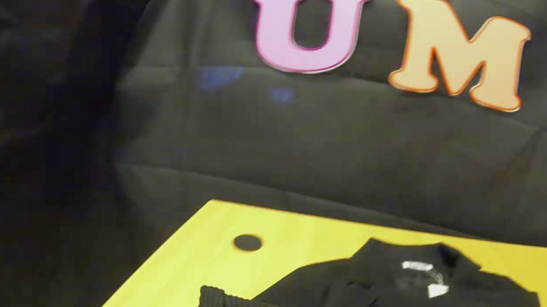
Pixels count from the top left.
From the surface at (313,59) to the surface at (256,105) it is 0.185 m.
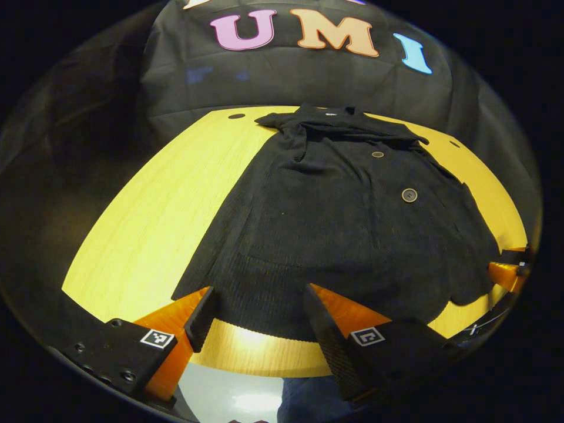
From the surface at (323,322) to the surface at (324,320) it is 0.002 m.
